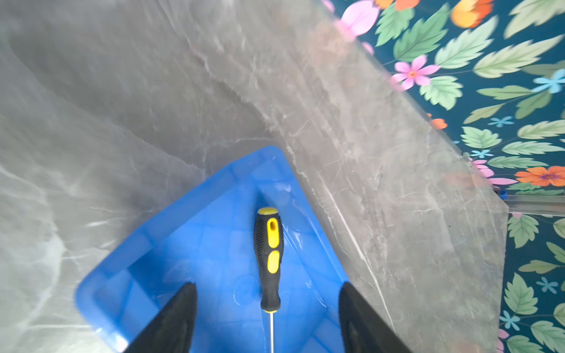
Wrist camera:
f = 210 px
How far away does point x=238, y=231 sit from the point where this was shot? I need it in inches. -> About 7.6 in
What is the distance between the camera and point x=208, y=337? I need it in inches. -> About 6.9 in
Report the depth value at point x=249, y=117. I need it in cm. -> About 20.7 cm
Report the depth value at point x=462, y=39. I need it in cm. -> About 28.5 cm
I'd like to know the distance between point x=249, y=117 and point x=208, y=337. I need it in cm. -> About 18.5 cm
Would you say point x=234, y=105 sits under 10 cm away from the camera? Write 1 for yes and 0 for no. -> 0
